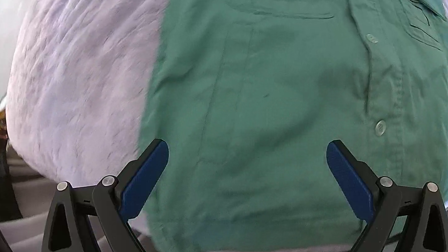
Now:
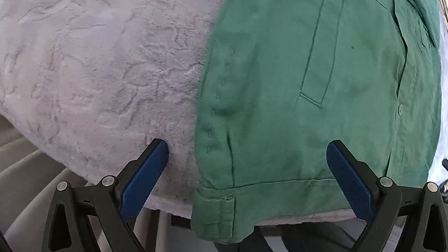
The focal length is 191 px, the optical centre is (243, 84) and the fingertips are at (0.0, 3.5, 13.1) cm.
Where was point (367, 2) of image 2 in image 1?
[289, 31]
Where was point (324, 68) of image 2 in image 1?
[223, 133]
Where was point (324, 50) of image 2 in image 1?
[223, 115]
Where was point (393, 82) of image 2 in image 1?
[355, 102]
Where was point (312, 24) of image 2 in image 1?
[208, 95]
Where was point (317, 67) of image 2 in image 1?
[215, 134]
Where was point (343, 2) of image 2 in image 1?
[249, 51]
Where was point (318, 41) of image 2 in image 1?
[214, 109]
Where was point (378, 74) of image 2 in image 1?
[317, 106]
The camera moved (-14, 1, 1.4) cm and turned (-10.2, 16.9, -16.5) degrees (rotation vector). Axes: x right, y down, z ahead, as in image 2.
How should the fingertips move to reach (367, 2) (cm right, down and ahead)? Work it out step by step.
In image 1: (289, 31)
Lens distortion: too large to triangulate
Depth by eye ≈ 16.9 cm
Right of the camera ≈ 14.1 cm
Down from the camera ≈ -9.3 cm
From the fingertips = (right, down, depth) - fingertips = (14.1, -9.3, 16.9) - (0.0, 3.5, 13.1) = (14.1, -12.8, 3.8) cm
Between the fingers? no
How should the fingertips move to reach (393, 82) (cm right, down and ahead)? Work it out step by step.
In image 1: (355, 102)
Lens distortion: too large to triangulate
Depth by eye ≈ 18.7 cm
Right of the camera ≈ 19.2 cm
Down from the camera ≈ -0.2 cm
From the fingertips = (right, down, depth) - fingertips = (19.2, -0.2, 18.7) - (0.0, 3.5, 13.1) = (19.2, -3.7, 5.6) cm
Between the fingers? no
